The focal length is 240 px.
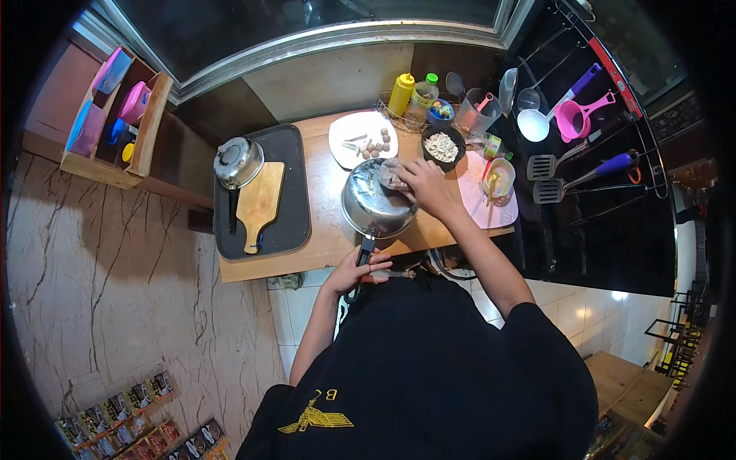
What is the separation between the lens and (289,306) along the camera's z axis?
1.402 m

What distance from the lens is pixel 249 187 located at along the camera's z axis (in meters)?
0.704

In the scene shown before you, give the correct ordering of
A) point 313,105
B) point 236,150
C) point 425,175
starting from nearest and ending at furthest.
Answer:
point 425,175
point 236,150
point 313,105

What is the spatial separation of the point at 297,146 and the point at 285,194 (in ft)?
0.561

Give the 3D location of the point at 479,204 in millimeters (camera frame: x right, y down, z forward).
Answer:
(388, -123, 722)

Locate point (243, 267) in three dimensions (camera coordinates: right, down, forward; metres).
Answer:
(-0.397, 0.088, 0.696)

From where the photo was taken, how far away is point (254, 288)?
1.282 meters

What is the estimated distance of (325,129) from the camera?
73.8cm

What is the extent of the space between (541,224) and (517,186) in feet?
0.621

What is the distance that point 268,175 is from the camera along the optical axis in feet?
2.312

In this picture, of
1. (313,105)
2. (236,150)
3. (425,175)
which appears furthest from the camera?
(313,105)

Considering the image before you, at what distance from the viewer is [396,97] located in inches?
25.29

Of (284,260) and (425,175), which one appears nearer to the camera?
(425,175)

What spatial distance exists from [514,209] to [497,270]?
0.464 meters

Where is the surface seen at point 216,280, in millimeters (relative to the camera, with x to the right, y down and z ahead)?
(-682, 180, 917)

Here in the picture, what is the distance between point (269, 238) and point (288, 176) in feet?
0.686

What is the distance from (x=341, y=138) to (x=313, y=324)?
589 millimetres

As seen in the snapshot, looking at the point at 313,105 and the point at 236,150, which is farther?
the point at 313,105

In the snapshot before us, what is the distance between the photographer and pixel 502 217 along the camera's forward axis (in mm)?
709

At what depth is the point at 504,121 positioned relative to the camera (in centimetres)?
62.1

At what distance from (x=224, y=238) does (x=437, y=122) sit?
823 millimetres

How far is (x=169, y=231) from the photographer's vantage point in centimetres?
64.7

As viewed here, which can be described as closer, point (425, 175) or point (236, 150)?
point (425, 175)
